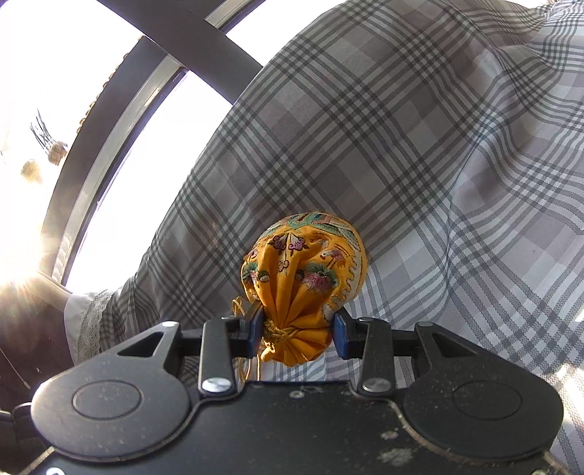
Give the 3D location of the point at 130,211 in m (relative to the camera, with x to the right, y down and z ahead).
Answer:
(-0.361, -0.064, 0.503)

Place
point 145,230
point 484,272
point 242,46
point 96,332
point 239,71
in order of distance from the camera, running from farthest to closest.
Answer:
1. point 145,230
2. point 242,46
3. point 96,332
4. point 239,71
5. point 484,272

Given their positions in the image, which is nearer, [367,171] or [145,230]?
[367,171]

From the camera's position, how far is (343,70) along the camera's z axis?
0.23 meters

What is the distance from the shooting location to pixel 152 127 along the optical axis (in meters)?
0.45

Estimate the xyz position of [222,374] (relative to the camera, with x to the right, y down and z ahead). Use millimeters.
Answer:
(-20, 34, 61)

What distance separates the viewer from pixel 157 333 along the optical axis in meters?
0.08

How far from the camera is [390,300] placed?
0.21 meters

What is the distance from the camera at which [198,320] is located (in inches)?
12.74

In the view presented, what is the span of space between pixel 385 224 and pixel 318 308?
0.15 m

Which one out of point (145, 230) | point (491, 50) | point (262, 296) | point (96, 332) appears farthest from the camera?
point (145, 230)

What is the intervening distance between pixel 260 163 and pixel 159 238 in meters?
0.17

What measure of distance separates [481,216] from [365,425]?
0.627 feet

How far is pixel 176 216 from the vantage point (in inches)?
11.82

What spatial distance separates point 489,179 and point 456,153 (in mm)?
52

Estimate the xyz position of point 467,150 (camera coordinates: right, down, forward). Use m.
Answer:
(0.157, -0.085, 0.212)

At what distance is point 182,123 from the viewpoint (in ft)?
1.44

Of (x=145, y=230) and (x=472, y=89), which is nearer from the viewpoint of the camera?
(x=472, y=89)

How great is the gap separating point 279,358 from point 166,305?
267 millimetres

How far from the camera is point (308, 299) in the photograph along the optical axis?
0.400ft

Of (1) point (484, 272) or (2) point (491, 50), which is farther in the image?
(2) point (491, 50)

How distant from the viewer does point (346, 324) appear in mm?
105

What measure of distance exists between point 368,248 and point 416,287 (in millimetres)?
73
